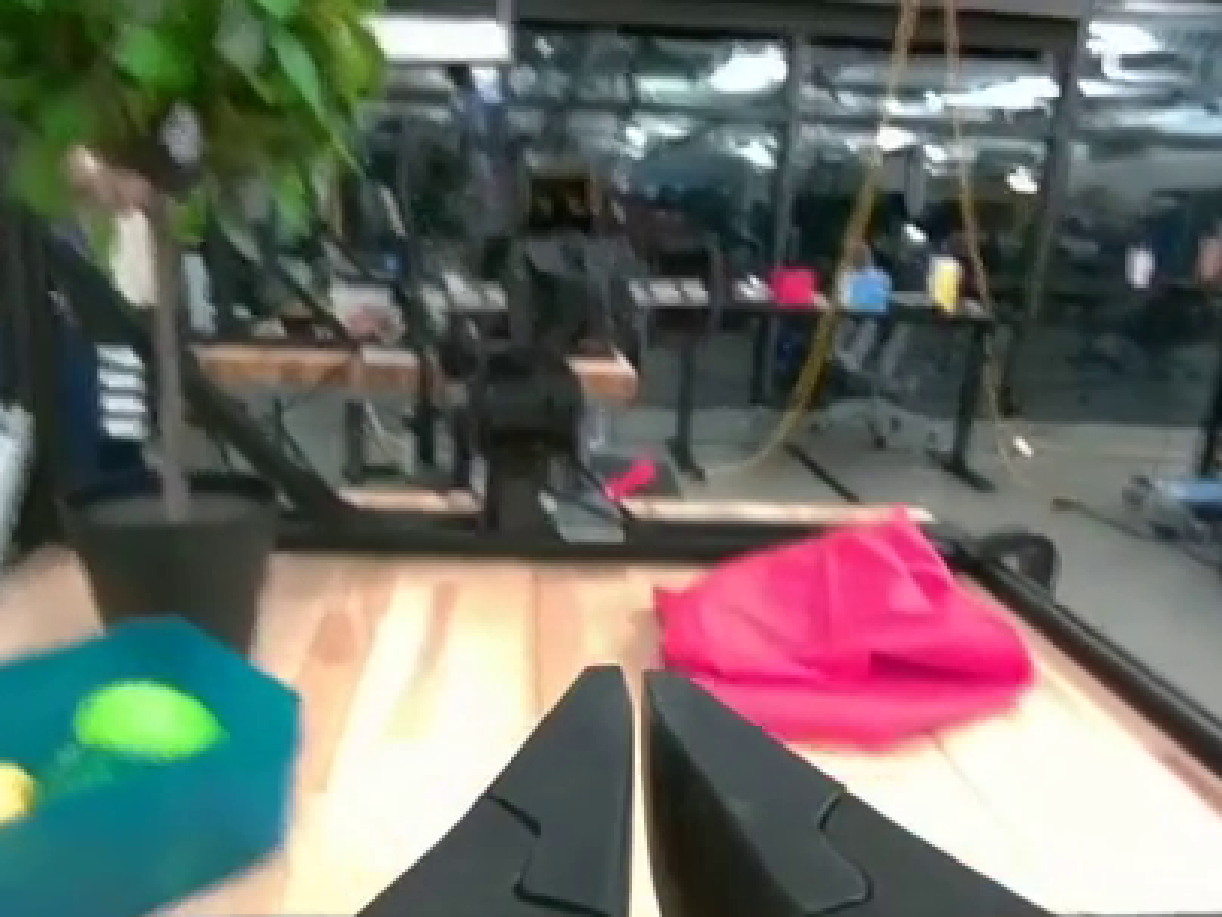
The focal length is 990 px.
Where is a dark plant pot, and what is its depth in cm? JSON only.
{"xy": [167, 570], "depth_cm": 51.8}
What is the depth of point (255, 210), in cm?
49.1
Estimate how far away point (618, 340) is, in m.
0.604
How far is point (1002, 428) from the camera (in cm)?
480.7
